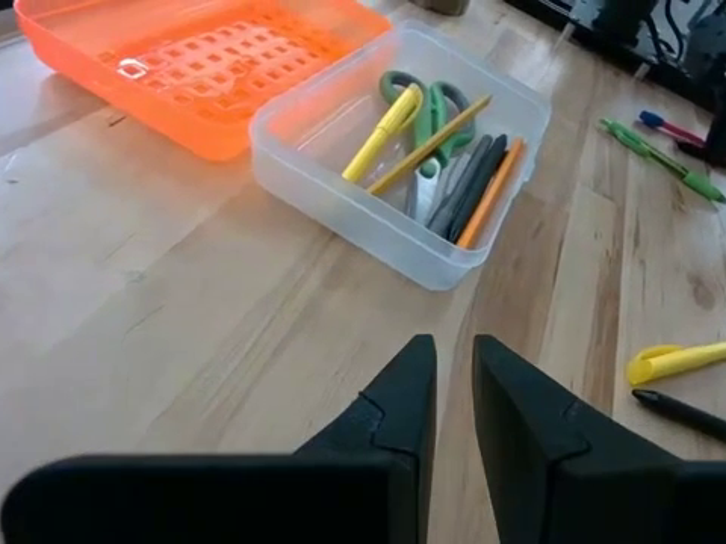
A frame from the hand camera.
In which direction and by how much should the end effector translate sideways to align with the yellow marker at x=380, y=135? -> 3.2 centimeters to the left
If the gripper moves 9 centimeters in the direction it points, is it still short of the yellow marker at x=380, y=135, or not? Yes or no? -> Yes
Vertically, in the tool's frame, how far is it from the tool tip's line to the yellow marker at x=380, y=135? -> 3.4 centimeters up
